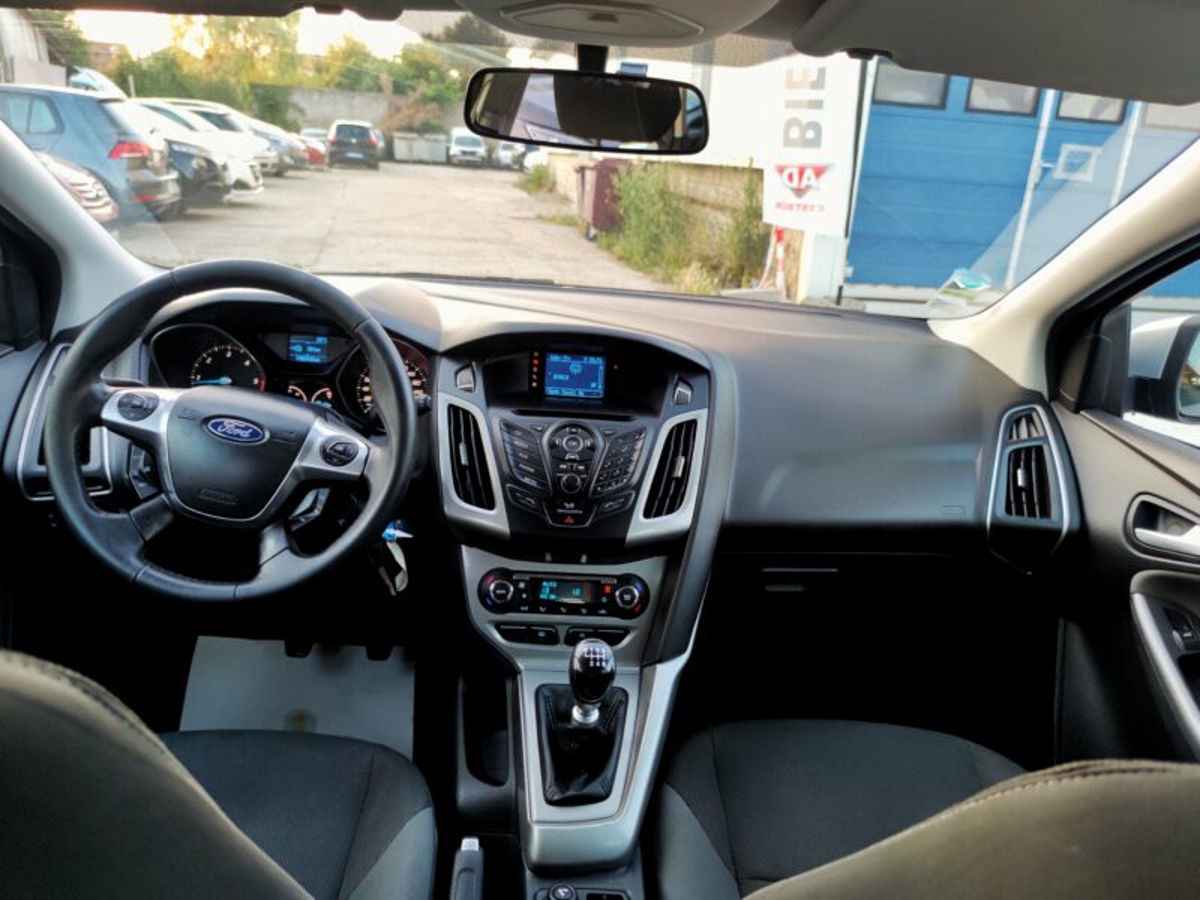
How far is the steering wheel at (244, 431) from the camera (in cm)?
91.4
